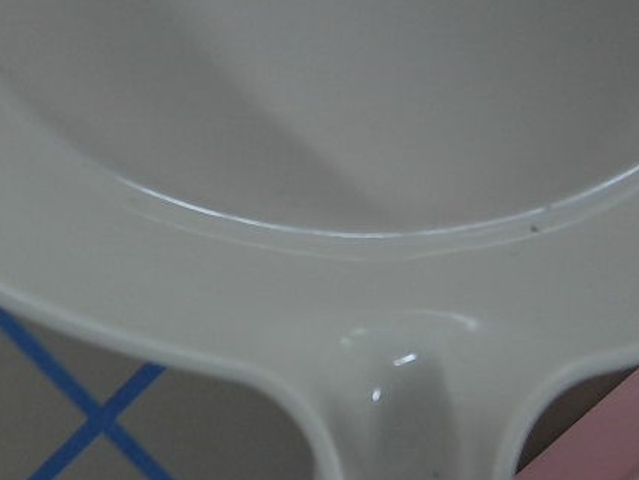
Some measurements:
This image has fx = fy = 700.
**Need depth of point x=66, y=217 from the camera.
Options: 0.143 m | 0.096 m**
0.143 m

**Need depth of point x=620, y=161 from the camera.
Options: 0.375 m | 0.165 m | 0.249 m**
0.165 m

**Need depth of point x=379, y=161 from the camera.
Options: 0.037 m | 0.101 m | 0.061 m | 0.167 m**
0.167 m

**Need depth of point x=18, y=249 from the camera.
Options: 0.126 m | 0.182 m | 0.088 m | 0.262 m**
0.126 m

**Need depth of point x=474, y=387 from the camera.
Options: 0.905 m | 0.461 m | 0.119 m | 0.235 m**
0.119 m

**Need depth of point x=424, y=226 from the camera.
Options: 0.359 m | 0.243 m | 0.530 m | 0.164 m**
0.164 m

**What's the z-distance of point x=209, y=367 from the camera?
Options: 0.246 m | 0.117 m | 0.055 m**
0.117 m

